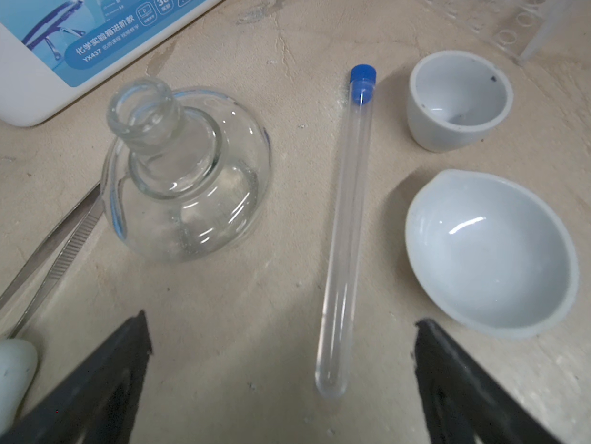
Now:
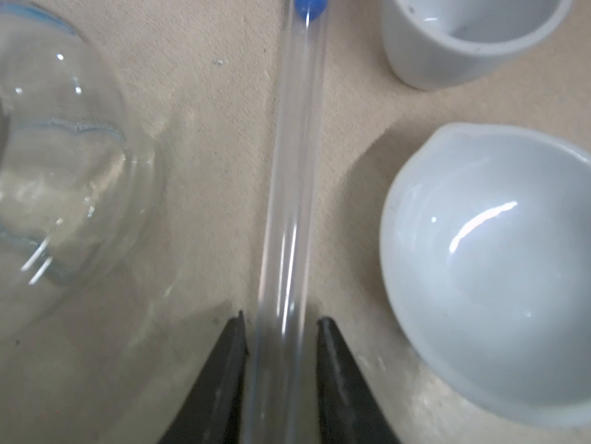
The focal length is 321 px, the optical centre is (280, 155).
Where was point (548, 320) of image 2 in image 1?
[510, 291]
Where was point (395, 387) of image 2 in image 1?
[414, 335]
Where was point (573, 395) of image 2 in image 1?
[519, 324]
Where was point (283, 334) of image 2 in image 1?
[345, 290]
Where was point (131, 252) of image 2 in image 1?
[243, 238]
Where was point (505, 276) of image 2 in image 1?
[484, 264]
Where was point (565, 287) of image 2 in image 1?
[520, 271]
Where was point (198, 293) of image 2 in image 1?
[286, 267]
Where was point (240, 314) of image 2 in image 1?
[313, 282]
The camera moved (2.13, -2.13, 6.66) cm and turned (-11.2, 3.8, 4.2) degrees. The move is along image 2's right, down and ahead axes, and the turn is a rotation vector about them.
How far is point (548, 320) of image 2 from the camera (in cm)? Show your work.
Match in image 1: (510, 291)
Lens distortion: small, but non-square pixels can throw off triangulation
Depth ≈ 8.4 cm
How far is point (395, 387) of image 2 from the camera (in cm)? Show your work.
Match in image 1: (414, 335)
Lens distortion: small, but non-square pixels can throw off triangulation
Depth ≈ 9.3 cm
